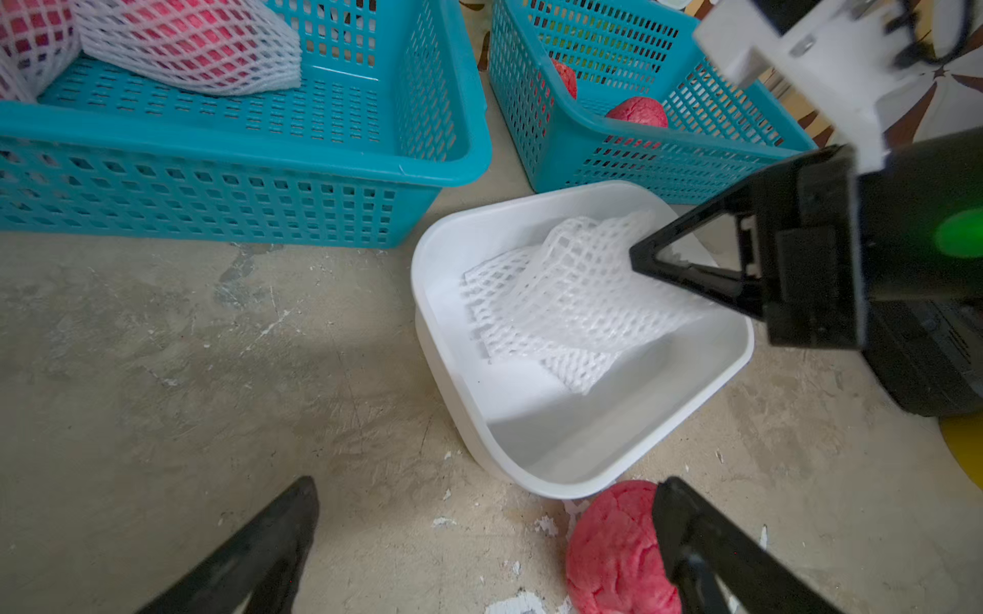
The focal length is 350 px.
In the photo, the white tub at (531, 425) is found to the right of the gripper.
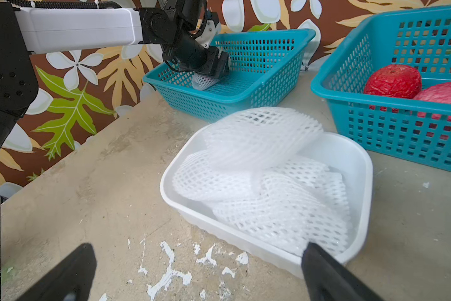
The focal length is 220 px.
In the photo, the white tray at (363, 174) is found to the right of the gripper.
